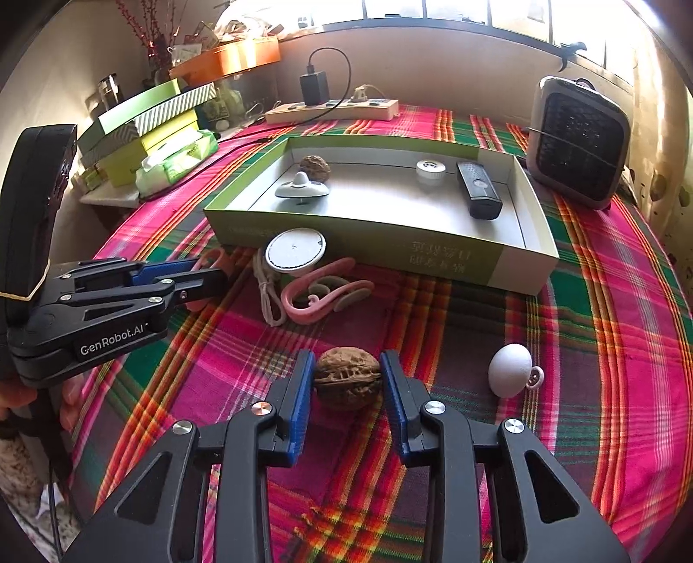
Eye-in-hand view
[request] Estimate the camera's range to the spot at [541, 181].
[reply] about 22.0 cm
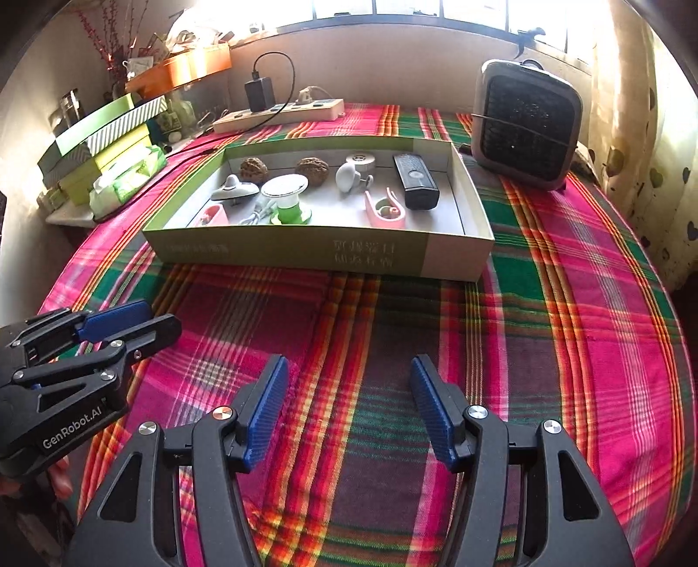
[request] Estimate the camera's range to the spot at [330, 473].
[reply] about 9.8 cm
